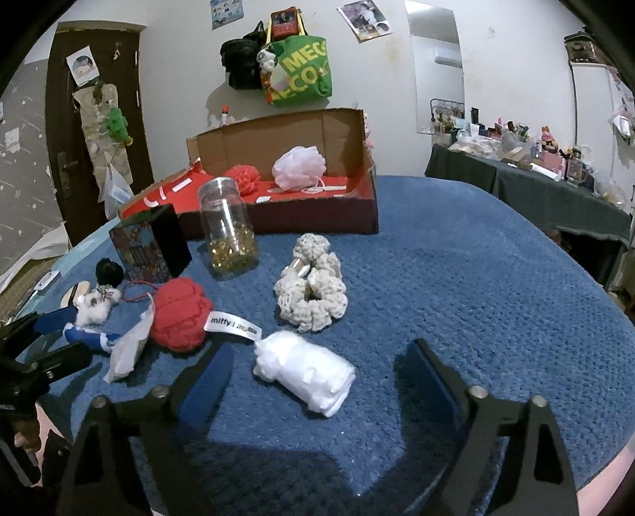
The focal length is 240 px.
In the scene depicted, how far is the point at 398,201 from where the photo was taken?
1.082 feet

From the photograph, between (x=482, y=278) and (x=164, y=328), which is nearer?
(x=164, y=328)

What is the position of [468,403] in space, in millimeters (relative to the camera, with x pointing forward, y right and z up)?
(60, 49, -42)

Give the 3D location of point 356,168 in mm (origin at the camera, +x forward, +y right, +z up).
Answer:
(437, 74, 208)

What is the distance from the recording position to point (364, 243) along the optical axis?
0.747ft

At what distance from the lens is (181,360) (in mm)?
126

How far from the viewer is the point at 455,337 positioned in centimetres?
12.5

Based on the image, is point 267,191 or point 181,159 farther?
point 181,159

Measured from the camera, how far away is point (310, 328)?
0.470ft

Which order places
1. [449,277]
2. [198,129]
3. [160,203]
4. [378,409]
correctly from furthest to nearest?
[198,129]
[160,203]
[449,277]
[378,409]

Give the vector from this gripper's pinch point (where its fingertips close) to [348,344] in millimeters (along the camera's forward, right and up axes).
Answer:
(3, 16, -2)

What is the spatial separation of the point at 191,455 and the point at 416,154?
1.454 m

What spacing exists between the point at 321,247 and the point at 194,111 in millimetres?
1562

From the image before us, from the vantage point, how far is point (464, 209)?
0.297 meters

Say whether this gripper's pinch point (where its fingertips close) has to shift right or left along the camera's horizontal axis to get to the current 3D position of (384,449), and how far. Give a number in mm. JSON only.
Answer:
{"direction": "right", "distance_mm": 27}

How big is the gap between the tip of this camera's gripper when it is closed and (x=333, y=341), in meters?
0.010

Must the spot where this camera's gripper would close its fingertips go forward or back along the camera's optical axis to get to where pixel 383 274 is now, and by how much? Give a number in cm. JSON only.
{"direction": "forward", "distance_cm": 5.5}

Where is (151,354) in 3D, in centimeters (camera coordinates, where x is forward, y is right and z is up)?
(12.9, -11.2, -5.3)

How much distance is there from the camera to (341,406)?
101 millimetres

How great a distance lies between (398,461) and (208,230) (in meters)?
0.212

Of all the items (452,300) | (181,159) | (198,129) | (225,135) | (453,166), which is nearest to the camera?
(452,300)

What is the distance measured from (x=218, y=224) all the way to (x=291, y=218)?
0.075 meters

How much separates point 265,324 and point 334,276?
0.054 meters

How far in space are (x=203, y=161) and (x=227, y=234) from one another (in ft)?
1.284

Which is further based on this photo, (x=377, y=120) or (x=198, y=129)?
(x=198, y=129)

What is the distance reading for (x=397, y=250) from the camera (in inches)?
8.39

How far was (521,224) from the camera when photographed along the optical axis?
0.252 metres
